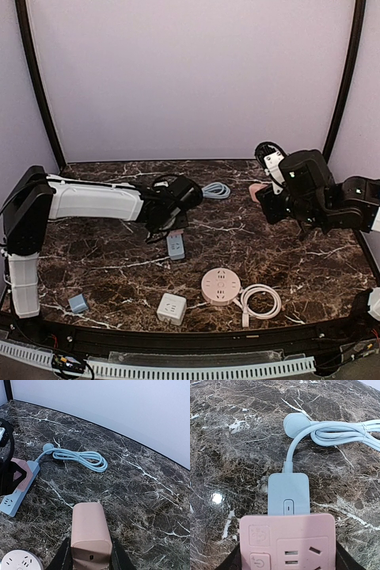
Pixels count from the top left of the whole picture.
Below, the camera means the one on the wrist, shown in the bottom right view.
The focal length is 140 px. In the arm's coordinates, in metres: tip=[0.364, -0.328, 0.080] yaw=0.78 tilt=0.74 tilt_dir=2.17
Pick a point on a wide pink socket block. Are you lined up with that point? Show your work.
Wide pink socket block: pixel (288, 536)
Where the gripper would land if lowered straight down: (290, 547)
Offset right in the picture: about -0.004 m
Offset up in the picture: about 0.011 m
Picture right, in the arm's axes = (cos(yaw), sin(yaw)) = (cos(0.78), sin(0.78)) = (0.711, 0.703)
Picture up, in the arm's axes = (-sin(yaw), cos(yaw)) = (-0.703, 0.711)
Move = offset right * picture right + offset up * picture up = -0.004 * (0.711, 0.703) + 0.011 * (-0.703, 0.711) = (-0.011, 0.005) m
Goal = tip + move = (0.364, -0.328) + (-0.011, 0.005) = (0.353, -0.323) m
Distance to move = sqrt((-0.011)^2 + 0.005^2) = 0.012 m
Lined up (within 0.02 m)? 0.012 < 0.02, so yes
